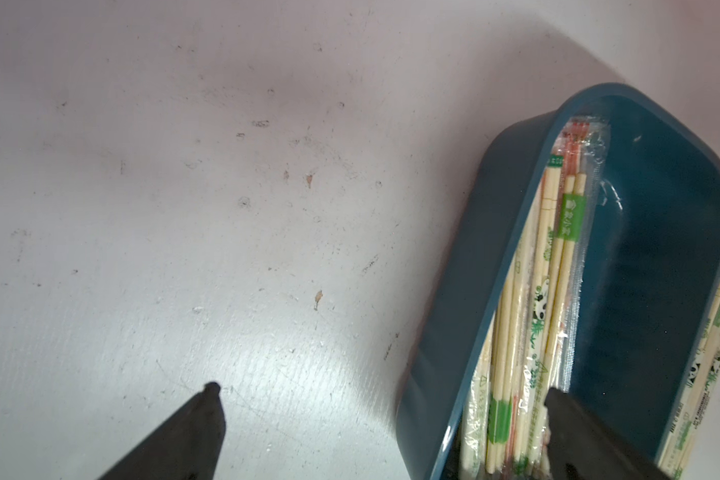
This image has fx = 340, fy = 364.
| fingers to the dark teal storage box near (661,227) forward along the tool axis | 6.0 in |
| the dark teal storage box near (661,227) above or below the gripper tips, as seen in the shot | Above |
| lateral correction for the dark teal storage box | Right |
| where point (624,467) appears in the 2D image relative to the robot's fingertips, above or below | Below |
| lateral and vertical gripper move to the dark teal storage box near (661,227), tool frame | 7.9 in right, then 1.0 in down |
